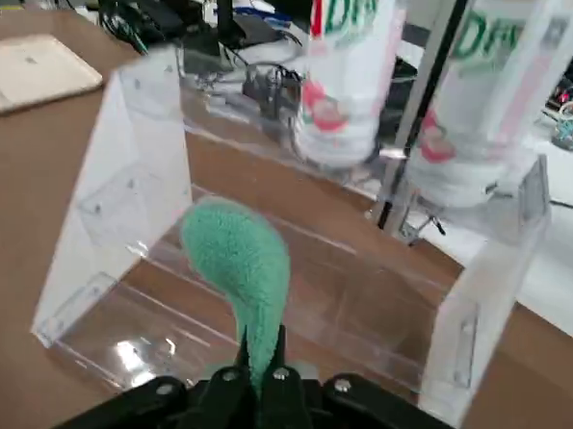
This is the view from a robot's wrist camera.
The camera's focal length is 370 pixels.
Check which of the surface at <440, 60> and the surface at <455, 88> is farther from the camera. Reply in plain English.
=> Between the surface at <440, 60> and the surface at <455, 88>, the more distant from the lens is the surface at <440, 60>.
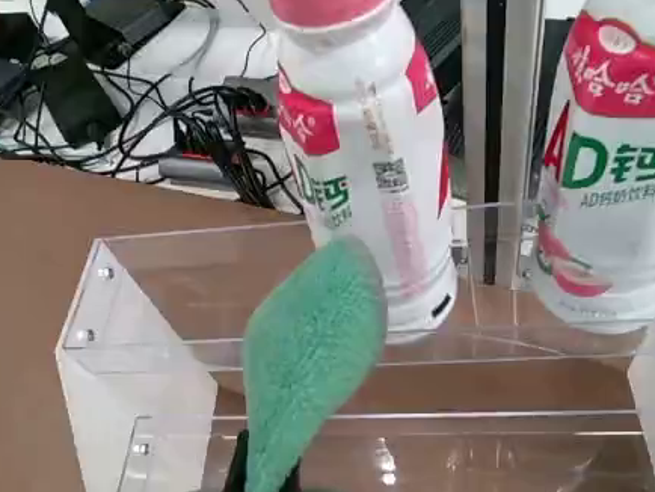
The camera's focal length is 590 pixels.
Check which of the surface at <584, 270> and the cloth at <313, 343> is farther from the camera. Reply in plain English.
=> Between the surface at <584, 270> and the cloth at <313, 343>, the more distant from the lens is the surface at <584, 270>.
